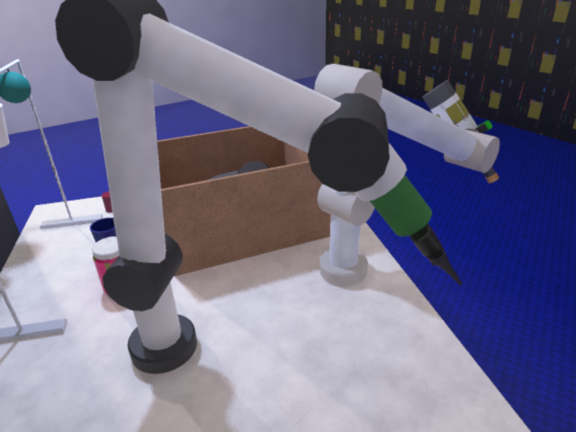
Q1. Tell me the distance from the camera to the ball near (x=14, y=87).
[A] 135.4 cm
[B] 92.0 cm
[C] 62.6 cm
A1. [B]

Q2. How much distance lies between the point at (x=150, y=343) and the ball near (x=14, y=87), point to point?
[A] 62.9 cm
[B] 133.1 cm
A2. [A]

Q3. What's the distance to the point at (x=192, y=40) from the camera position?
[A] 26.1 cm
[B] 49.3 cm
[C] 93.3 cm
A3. [B]

